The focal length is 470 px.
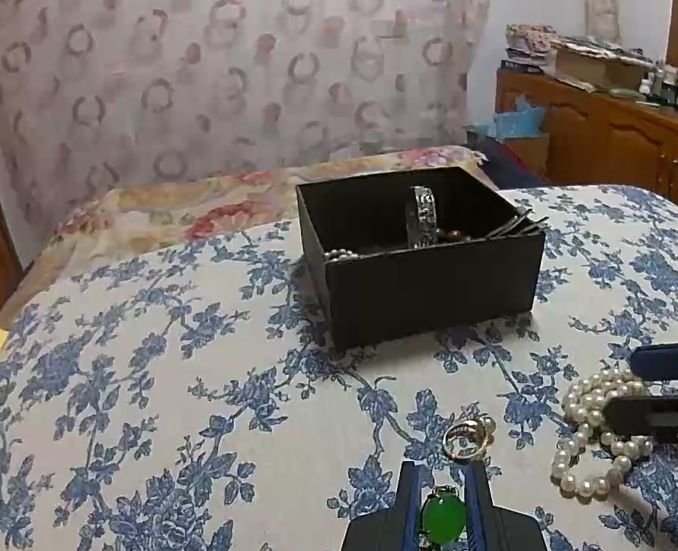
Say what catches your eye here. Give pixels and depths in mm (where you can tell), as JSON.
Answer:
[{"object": "wooden sideboard", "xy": [658, 145], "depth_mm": 1298}, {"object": "gold ring", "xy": [468, 440]}, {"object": "black box", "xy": [422, 264], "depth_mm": 245}, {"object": "green pendant", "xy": [442, 518], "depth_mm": 107}, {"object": "round table", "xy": [139, 420], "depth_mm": 233}]

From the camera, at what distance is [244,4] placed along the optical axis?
69.83 inches

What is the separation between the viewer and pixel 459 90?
2148 millimetres

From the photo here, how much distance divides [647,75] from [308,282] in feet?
6.314

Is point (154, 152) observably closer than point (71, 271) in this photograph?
No

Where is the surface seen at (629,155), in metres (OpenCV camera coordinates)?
(1.015, -0.483, 1.435)

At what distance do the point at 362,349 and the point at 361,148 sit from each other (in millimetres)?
2075

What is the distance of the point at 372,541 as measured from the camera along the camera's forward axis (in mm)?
82

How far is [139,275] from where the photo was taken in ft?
1.240

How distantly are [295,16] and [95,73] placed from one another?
2.936ft

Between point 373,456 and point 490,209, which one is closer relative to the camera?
point 373,456

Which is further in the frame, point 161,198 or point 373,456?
point 161,198

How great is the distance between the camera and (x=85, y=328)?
31.8 centimetres

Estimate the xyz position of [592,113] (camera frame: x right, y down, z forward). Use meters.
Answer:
(0.951, -0.687, 1.593)

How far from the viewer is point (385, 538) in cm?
8.2

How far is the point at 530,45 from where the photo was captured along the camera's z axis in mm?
1966

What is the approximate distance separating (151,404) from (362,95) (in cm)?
207.2

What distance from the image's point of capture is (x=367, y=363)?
25.3cm
